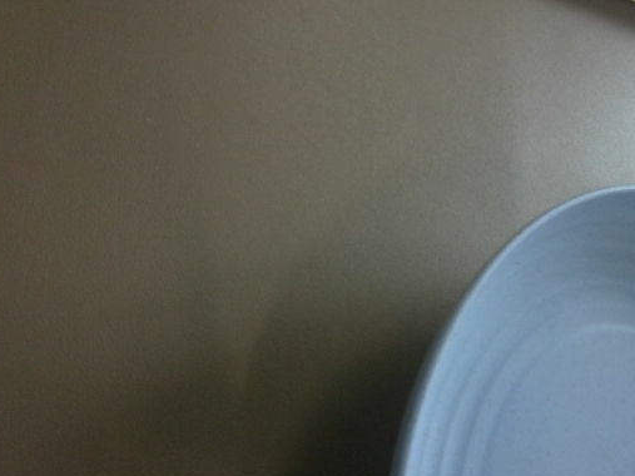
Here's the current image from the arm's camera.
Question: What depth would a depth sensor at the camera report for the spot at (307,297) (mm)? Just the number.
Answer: 184

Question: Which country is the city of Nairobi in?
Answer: Kenya

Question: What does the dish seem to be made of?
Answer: Probably plastic or ceramic.

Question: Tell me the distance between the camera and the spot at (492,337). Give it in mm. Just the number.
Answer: 176

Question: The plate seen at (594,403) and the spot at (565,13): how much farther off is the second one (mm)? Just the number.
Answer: 63

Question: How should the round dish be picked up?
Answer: Grip its rim gently and keep it level.

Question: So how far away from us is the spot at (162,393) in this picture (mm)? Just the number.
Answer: 162

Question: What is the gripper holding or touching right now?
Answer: No gripper can be seen in the photo, and nothing appears to be held.

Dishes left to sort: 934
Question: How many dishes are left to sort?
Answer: 934 dishes

